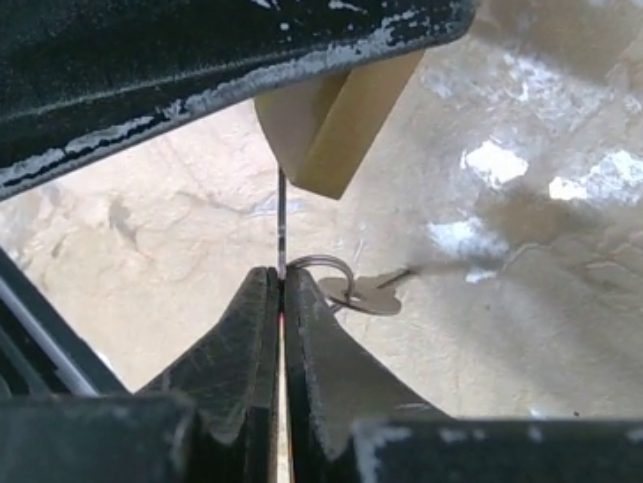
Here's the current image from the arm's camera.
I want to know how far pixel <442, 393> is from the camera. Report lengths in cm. 19.5
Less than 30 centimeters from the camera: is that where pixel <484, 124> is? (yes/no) yes
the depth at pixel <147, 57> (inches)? 3.3
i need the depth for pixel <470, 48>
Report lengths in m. 0.172
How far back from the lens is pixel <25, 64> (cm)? 8.3
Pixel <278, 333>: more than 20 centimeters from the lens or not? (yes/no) no
